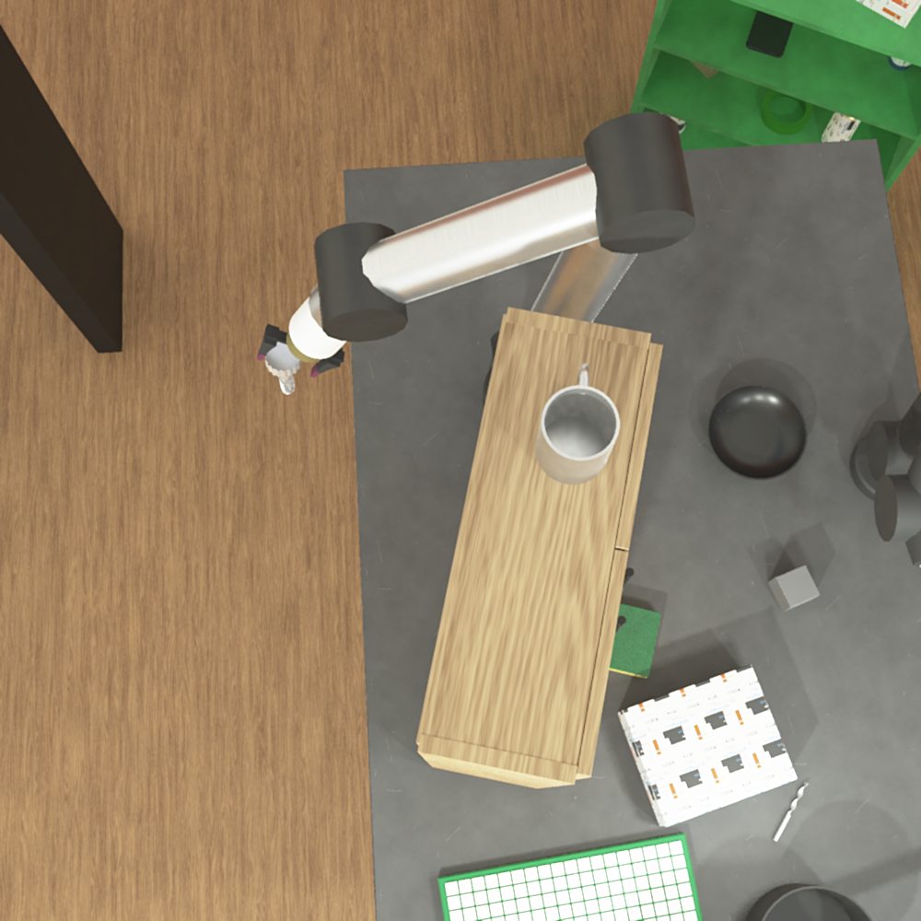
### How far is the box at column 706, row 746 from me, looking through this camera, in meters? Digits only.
1.7

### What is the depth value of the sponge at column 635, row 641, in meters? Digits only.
1.8

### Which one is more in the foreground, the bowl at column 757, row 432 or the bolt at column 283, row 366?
bolt

